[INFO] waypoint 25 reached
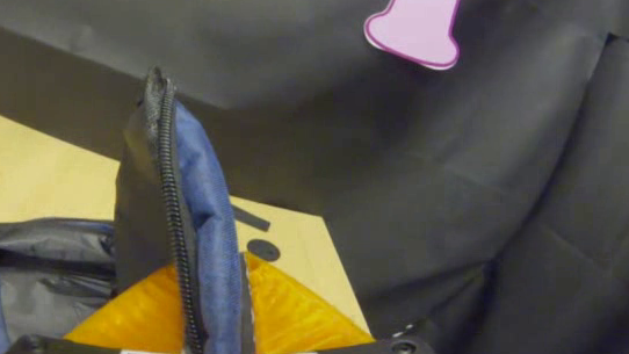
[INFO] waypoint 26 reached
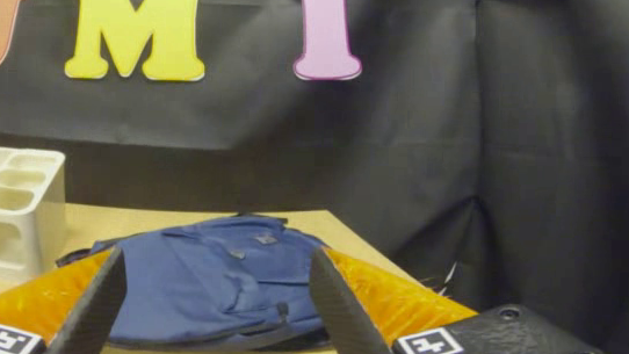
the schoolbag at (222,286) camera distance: 39.1cm
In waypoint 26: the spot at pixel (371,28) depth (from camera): 85.3cm
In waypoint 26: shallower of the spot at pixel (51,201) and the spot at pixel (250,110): the spot at pixel (51,201)
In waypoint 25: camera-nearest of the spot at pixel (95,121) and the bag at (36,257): the bag at (36,257)
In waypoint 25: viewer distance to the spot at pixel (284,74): 54.8cm
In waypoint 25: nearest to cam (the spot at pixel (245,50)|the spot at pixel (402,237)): the spot at pixel (245,50)
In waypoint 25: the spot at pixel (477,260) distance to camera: 76.3cm
